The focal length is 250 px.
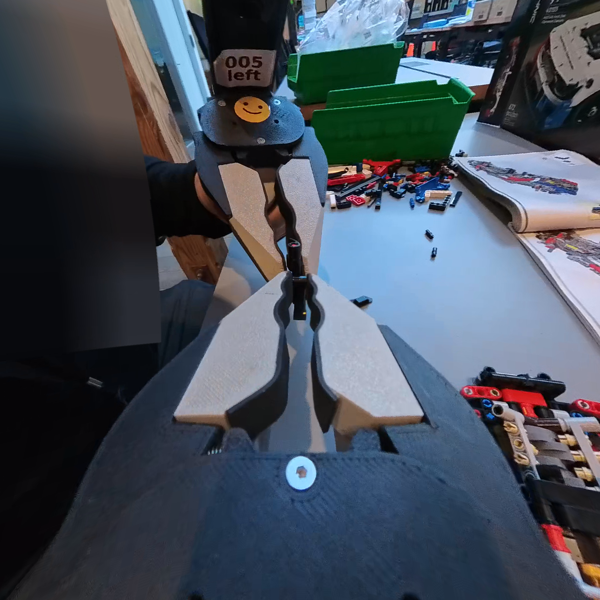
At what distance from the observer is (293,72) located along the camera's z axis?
785 millimetres

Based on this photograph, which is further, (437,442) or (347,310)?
(347,310)

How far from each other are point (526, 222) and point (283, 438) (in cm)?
36.6

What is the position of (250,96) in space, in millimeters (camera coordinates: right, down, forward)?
(-37, -150, 186)

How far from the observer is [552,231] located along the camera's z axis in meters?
0.309

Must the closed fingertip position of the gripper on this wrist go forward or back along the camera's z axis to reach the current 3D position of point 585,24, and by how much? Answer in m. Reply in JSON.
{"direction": "forward", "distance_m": 0.264}

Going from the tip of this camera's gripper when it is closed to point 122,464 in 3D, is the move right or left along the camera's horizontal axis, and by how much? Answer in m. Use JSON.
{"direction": "left", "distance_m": 0.038}

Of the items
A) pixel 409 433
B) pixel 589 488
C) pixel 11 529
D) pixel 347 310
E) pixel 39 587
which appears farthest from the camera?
pixel 11 529

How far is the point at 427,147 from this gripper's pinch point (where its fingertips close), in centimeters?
51.0

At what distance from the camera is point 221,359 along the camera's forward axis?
8.0 centimetres

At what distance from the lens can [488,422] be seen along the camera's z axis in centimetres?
15.5

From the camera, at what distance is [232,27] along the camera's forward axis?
0.463ft

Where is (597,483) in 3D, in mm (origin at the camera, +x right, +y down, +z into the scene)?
(148, 91, 125)

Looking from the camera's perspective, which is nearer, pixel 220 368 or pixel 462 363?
pixel 220 368

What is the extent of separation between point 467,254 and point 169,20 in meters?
5.190

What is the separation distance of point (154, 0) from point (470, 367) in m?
5.077

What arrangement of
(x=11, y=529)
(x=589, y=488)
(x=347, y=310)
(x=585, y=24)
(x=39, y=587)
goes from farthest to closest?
(x=585, y=24) → (x=11, y=529) → (x=589, y=488) → (x=347, y=310) → (x=39, y=587)

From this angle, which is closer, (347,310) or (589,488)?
(347,310)

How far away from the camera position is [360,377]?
7.5cm

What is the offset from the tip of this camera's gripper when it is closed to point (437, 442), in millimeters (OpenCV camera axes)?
(33, 47, -94)

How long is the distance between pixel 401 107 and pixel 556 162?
274 mm

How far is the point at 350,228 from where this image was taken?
0.375m

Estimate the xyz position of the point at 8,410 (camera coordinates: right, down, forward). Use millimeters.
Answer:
(-214, 81, 185)

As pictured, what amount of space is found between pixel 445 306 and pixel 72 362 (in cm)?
36.9

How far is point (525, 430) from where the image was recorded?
0.145 m

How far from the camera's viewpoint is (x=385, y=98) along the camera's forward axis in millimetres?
606

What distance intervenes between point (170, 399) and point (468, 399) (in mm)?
180
